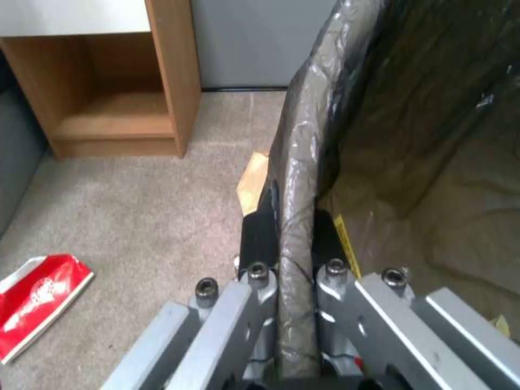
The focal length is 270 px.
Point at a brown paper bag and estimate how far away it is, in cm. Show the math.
Pixel: (253, 178)
Endpoints: (242, 213), (261, 152)
Apparent size = √((261 − 242)² + (213 − 152)²) = 64 px
Actual size ≈ 15.6 cm
Distance = focal length × actual size / apparent size = 270 × 15.6 / 64 = 65.8 cm
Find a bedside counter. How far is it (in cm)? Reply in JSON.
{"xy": [103, 82], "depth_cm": 97.0}
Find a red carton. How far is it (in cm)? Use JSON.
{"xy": [38, 294], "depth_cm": 53.4}
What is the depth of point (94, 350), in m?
0.506
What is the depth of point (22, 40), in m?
0.690
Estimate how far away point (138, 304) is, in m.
0.556
